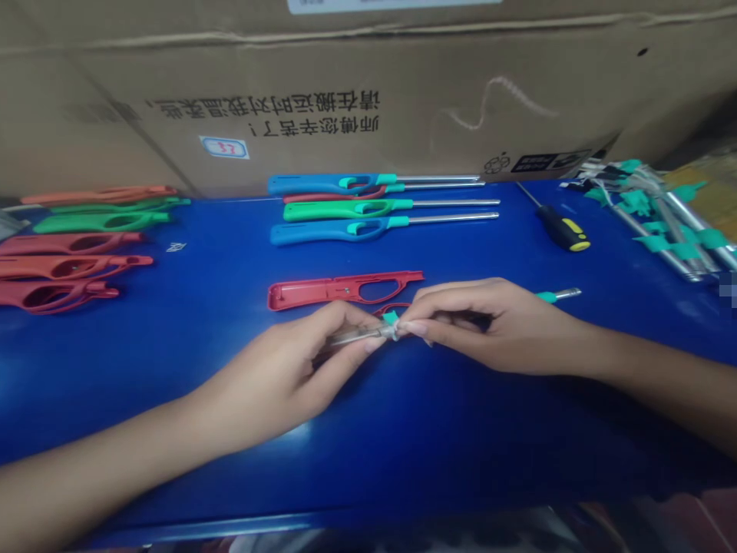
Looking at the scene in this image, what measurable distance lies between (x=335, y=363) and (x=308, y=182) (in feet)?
0.863

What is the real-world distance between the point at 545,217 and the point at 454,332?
9.50 inches

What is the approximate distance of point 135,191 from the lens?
0.287 meters

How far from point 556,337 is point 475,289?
0.058m

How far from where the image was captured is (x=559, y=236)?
0.279 meters

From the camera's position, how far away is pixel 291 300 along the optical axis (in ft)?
0.760

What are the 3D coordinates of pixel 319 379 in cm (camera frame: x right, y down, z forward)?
(-3.0, 8.2, 14.6)

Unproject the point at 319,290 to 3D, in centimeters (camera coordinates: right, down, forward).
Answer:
(-4.8, 1.8, 23.7)

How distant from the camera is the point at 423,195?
1.074ft

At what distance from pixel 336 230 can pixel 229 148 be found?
162 mm

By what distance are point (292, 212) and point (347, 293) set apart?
148 millimetres

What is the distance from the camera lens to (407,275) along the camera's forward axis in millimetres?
248

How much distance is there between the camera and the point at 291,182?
28.7 cm

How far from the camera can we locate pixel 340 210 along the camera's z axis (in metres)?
0.291

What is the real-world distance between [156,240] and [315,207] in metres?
0.192

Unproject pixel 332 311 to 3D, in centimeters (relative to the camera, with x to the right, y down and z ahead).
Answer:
(-2.4, 3.1, 16.1)

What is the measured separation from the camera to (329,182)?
0.293 metres

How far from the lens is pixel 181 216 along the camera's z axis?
306 mm
